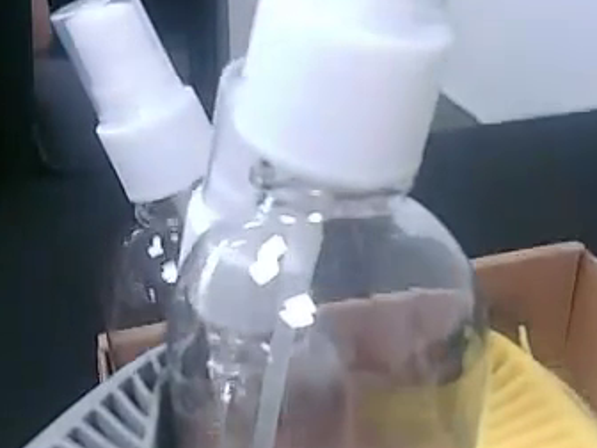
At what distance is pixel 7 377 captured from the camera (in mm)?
330

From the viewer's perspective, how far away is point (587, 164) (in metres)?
0.480

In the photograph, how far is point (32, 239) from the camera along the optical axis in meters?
0.435

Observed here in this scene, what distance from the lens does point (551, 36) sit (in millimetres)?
1067

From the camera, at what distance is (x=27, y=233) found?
440 millimetres

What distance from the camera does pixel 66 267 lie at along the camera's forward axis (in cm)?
40.5

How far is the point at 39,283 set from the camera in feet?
1.291
